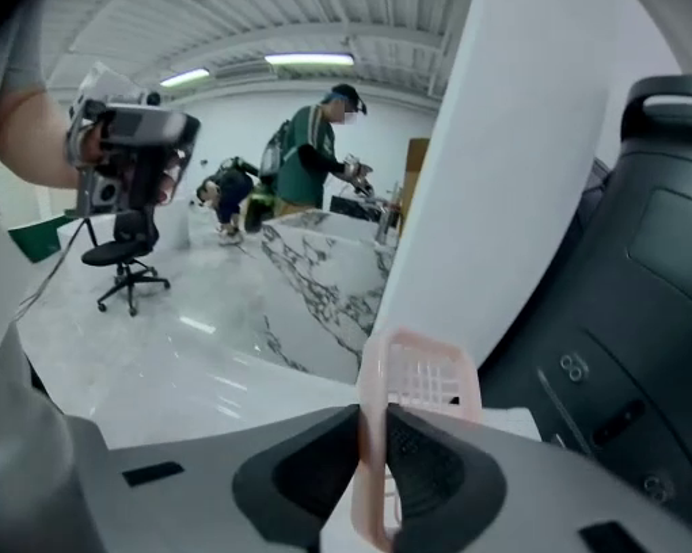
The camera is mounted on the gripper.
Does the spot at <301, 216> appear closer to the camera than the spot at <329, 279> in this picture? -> No.
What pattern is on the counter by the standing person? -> dark marble-like veins on white
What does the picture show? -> A fisheye view of a gripper at a pale pink slotted basket on a white surface, with people, a marbled counter and an office chair in a bright white room behind.
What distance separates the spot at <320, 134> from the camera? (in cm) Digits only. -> 121.8
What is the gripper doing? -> gripping a pale pink plastic basket
